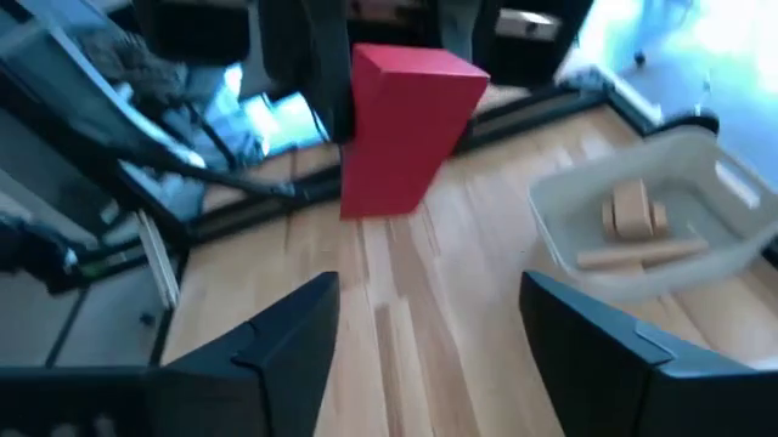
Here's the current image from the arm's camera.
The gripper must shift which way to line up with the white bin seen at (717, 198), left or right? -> My answer: right.
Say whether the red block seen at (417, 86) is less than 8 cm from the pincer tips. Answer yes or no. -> yes
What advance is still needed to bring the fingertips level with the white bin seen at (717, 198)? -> 11.8 in or so.
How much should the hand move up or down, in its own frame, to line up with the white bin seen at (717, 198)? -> Shift 2.7 in down.
